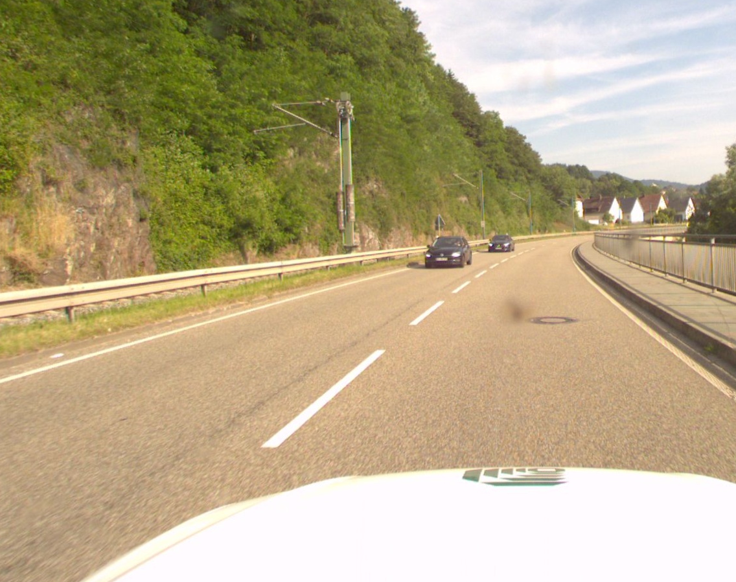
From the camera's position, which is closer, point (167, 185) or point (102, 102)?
point (102, 102)

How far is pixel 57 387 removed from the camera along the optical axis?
292 inches

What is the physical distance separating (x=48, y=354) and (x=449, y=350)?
5152 millimetres

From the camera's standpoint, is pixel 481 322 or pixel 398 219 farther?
pixel 398 219

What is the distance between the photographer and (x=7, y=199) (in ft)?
71.0

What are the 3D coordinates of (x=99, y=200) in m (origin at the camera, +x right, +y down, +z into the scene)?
(-9.21, -3.33, 25.03)

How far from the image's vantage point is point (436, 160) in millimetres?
75426

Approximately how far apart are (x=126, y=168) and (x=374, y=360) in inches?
893

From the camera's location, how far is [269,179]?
132ft

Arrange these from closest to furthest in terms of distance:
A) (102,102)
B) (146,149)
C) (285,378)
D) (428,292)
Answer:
(285,378) < (428,292) < (102,102) < (146,149)

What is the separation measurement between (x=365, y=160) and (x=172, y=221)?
25.8 m

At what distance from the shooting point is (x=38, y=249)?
21.8 meters

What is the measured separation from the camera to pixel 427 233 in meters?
66.5

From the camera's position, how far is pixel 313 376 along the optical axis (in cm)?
722

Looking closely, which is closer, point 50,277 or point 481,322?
point 481,322

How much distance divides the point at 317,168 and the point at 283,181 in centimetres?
742

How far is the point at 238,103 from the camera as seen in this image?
3683 cm

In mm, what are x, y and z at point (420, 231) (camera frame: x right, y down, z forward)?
(5752, -5991, 63983)

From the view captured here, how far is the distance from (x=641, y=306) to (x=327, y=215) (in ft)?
115

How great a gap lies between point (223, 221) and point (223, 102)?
6920mm

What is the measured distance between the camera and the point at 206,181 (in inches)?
1319

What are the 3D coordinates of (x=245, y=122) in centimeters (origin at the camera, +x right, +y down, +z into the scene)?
(-642, -936, 3666)

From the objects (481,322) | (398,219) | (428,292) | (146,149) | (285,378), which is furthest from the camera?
(398,219)
